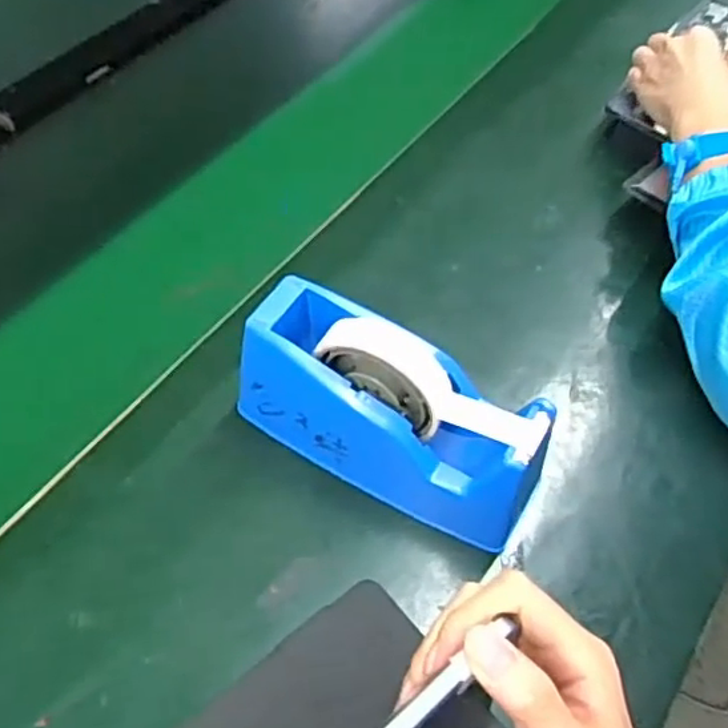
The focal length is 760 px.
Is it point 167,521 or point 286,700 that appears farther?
point 167,521

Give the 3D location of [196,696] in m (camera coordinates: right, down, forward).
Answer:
(-0.096, 0.191, 0.425)

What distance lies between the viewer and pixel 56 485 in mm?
502

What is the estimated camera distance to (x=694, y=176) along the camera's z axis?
23.70 inches

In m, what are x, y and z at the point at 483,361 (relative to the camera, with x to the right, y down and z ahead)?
(0.094, -0.001, 0.589)

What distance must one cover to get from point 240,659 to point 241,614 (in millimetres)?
26

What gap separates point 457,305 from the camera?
61.5cm

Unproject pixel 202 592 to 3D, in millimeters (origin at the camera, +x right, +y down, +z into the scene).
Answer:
(-97, 139, 455)

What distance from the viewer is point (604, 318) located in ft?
1.997

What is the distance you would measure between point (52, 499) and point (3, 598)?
0.069m

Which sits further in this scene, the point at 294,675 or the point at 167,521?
the point at 167,521

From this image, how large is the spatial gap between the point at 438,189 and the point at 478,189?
0.124 feet

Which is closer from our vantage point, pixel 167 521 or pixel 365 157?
pixel 167 521

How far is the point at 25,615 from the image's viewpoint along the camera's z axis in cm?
43.9

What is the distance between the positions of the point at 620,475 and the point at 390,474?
0.175 meters

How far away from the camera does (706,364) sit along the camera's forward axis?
545 millimetres

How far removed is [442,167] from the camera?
2.293ft

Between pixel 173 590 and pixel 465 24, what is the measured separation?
69.5 centimetres

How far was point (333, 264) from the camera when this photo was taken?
2.056ft

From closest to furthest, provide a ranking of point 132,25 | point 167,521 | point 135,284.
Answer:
point 167,521 → point 135,284 → point 132,25

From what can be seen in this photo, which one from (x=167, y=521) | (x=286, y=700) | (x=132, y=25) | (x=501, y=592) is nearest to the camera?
(x=501, y=592)

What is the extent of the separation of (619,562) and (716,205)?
0.274 metres

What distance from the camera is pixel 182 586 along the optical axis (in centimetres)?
45.6
